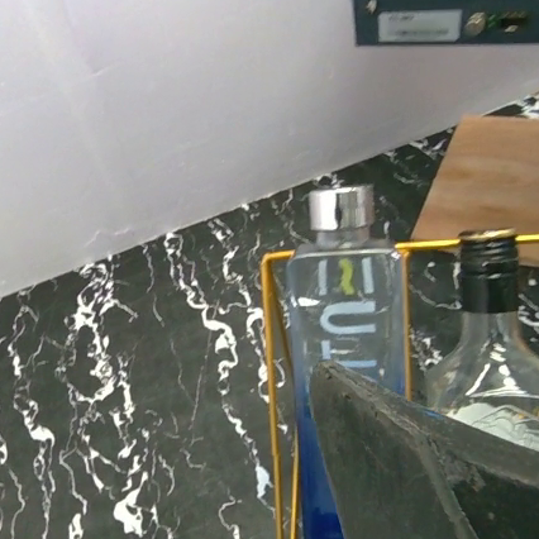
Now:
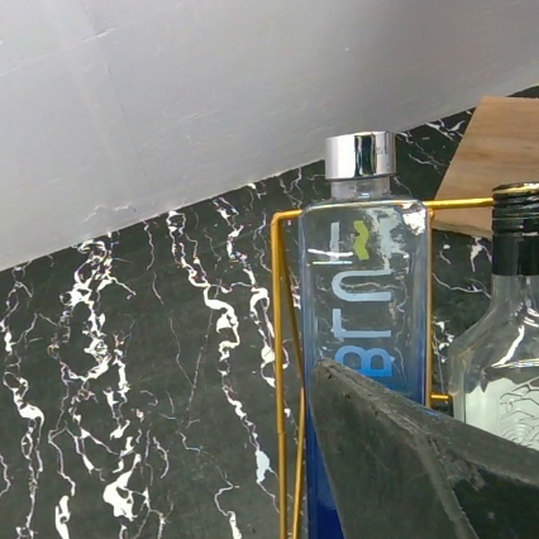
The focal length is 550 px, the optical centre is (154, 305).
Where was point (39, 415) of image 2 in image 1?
[50, 437]
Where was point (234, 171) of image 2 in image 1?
[228, 193]
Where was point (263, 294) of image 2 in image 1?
[259, 314]
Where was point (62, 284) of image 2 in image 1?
[66, 307]
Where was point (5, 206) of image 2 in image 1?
[9, 235]
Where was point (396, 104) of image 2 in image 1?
[381, 125]
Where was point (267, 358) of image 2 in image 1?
[263, 377]
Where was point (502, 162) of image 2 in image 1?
[482, 181]
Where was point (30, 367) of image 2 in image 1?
[39, 390]
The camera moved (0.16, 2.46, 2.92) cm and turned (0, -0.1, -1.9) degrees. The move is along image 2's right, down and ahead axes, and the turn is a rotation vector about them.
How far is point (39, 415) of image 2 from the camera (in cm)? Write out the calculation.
In image 1: (50, 437)
Lens distortion: small
Without the rotation = (50, 437) rotated by (0, 0.1, 1.9) degrees = (47, 433)
Shift in y = 433 - 415 = 18 px
Pixels from centre = 433 - 305 = 128 px
Depth = (focal length * move down - pixels from centre * move ahead) / shift = (550 * 2.46 - 128 * 2.92) / 18 = (1353 - 373.76) / 18 = 979.24 / 18 = 54.4 cm
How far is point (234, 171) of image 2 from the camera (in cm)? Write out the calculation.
In image 1: (228, 193)
Lens distortion: small
Without the rotation = (228, 193) rotated by (0, 0.1, 1.9) degrees = (233, 196)
Shift in y = 196 - 171 = 25 px
Pixels from centre = 196 - 305 = -109 px
Depth = (focal length * move down - pixels from centre * move ahead) / shift = (550 * 2.46 - (-109) * 2.92) / 25 = (1353 - (-318.28)) / 25 = 1671.28 / 25 = 66.9 cm
